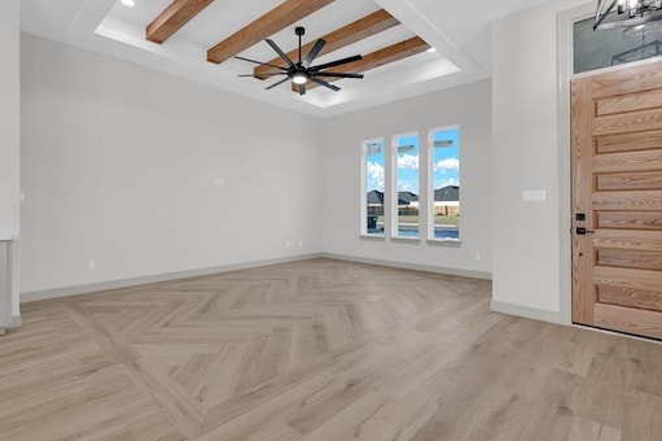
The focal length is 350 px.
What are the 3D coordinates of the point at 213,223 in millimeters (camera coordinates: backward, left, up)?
(-5995, 2079, -43)

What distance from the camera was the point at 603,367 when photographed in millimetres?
2661

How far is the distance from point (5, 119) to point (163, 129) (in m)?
2.22

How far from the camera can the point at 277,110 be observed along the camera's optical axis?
279 inches

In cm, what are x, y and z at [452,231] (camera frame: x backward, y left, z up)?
(-643, -217, -18)

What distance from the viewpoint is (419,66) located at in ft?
19.3

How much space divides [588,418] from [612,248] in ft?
6.34

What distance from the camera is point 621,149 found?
10.6 ft

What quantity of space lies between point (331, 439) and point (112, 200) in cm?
456

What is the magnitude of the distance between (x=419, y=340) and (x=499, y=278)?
1.44 m

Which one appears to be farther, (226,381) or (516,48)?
(516,48)

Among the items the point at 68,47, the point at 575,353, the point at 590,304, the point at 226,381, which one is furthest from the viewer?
the point at 68,47

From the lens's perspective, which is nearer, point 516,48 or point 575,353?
point 575,353

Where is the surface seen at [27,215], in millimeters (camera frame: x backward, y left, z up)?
(-4074, 3731, 62)

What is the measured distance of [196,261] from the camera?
5738mm

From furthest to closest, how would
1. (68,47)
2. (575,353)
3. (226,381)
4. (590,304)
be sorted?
(68,47), (590,304), (575,353), (226,381)

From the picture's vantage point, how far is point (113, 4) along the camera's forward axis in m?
3.46

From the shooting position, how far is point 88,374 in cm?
236

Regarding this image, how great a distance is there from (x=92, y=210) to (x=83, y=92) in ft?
5.26

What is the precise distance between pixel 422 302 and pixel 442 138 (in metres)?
3.37

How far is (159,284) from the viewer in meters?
5.04

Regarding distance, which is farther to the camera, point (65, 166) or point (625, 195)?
point (65, 166)

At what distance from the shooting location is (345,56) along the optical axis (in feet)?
18.4
